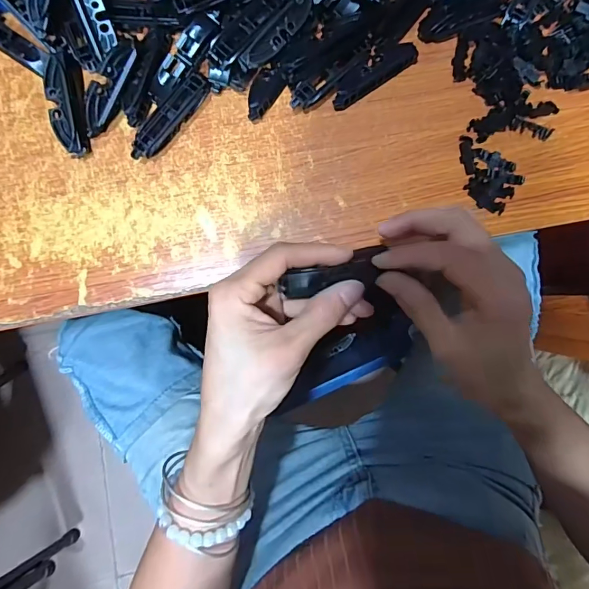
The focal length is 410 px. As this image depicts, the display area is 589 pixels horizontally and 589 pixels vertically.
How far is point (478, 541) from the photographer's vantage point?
0.355 metres

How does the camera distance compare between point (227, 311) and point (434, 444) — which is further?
point (434, 444)

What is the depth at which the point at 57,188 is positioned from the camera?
0.320 metres

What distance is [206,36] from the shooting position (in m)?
0.290

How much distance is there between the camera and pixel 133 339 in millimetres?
512

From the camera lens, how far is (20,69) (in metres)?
0.318

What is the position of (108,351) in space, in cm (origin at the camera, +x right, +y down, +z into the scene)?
(-21.8, 6.2, 51.2)

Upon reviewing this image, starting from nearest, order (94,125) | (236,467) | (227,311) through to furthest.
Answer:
(227,311), (236,467), (94,125)

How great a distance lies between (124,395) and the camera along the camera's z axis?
495mm

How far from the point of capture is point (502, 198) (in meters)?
0.316

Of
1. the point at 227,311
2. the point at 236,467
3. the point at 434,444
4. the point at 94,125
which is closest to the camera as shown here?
the point at 227,311

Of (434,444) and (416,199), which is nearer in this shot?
(416,199)

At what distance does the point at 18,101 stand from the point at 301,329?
0.298m

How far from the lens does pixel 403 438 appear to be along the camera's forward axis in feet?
1.459

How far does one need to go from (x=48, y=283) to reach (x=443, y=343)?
0.282 metres

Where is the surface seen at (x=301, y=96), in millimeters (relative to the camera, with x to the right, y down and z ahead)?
(6, -156, 304)

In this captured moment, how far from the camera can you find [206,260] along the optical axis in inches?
12.58

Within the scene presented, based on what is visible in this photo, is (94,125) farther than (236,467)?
Yes

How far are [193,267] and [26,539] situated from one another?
85.3 cm

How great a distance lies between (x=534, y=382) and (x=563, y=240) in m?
0.734

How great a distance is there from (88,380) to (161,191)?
29.7 cm

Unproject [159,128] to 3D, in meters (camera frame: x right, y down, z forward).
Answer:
(-0.103, -0.129, 0.308)

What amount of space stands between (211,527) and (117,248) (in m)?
0.200
